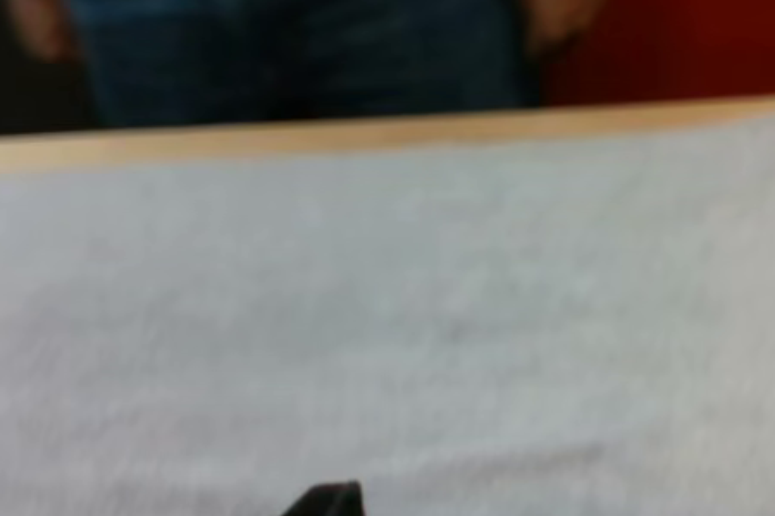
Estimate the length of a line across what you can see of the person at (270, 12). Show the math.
True span ≈ 52.8 cm
Edge pixels: (9, 12), (595, 12)
Span in the image = 595 - 9 = 586 px
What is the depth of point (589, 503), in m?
0.514
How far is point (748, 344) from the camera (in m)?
0.578
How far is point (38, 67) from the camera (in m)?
1.154
